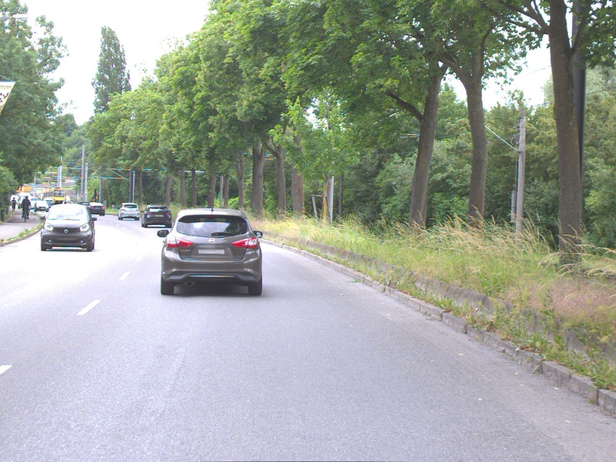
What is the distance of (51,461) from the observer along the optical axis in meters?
8.04

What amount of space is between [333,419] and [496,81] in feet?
82.2

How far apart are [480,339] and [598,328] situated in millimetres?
3664

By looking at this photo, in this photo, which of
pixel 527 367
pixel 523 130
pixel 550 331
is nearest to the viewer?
pixel 527 367

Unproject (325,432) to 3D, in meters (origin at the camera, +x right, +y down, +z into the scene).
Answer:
(0.12, 1.38, 9.10)

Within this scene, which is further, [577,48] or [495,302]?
[577,48]

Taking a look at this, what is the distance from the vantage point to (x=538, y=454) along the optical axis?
8.54 meters

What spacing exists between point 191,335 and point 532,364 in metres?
4.48

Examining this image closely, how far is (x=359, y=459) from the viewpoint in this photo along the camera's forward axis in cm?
825

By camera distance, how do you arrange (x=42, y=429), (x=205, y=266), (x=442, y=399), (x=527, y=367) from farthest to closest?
1. (x=205, y=266)
2. (x=527, y=367)
3. (x=442, y=399)
4. (x=42, y=429)

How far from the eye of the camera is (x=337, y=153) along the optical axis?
5690cm

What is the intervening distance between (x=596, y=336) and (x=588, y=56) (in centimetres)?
1163

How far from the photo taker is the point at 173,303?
20.9 m

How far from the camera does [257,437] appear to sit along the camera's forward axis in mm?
8894

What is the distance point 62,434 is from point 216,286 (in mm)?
13899

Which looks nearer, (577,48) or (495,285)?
(495,285)

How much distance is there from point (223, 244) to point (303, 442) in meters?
13.2

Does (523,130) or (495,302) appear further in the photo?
(523,130)

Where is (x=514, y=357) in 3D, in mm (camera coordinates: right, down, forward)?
(2163, 1313, 13824)

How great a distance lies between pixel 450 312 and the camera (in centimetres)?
1852

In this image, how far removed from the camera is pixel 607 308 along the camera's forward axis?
39.5 feet

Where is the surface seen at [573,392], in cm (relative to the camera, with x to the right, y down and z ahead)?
(228, 138, 1140)

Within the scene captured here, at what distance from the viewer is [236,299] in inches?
860
